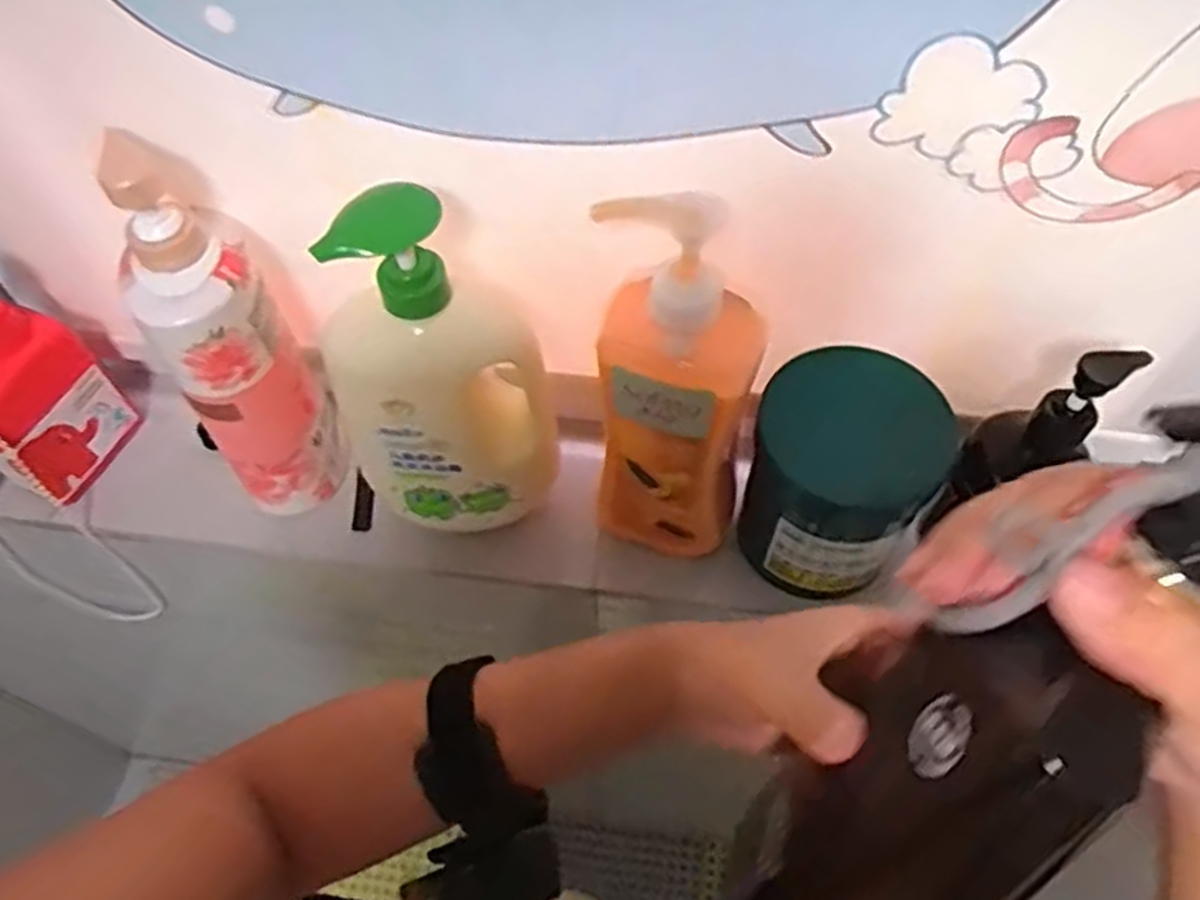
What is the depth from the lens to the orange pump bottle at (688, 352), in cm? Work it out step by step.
Edges: (676, 193), (685, 556)
True size parallel to the image plane: about 20.2 cm
Apparent size = sqrt((685 - 676)^2 + (556 - 193)^2) = 363 px
Focal length: about 880 px
Depth = focal length * true size / apparent size = 880 * 20.2 / 363 = 49.0 cm
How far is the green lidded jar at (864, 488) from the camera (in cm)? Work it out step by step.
Edges: (849, 346), (849, 595)
True size parallel to the image plane: about 15.7 cm
Apparent size = 595 - 346 = 249 px
Depth = focal length * true size / apparent size = 880 * 15.7 / 249 = 55.5 cm
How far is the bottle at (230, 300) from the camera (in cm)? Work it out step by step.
Edges: (114, 129), (307, 513)
True size parallel to the image plane: about 26.2 cm
Apparent size = sqrt((307 - 114)^2 + (513 - 129)^2) = 430 px
Depth = focal length * true size / apparent size = 880 * 26.2 / 430 = 53.6 cm
